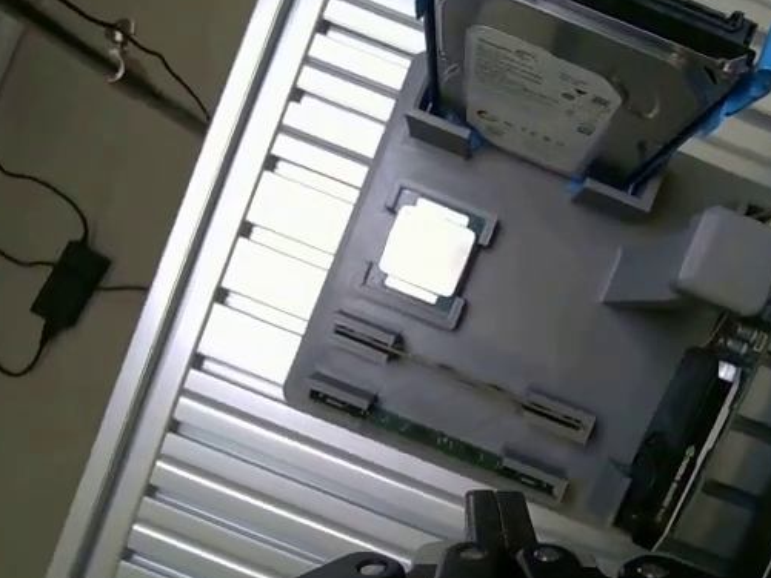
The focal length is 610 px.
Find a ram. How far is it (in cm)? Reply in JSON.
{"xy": [436, 429], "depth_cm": 33.3}
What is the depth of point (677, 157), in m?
0.324
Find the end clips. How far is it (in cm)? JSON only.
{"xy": [553, 417], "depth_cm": 31.3}
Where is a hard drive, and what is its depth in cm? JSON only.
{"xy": [573, 76], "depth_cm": 21.2}
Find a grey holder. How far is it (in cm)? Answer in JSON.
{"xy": [573, 300], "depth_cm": 32.7}
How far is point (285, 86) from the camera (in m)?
0.336
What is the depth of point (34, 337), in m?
1.245
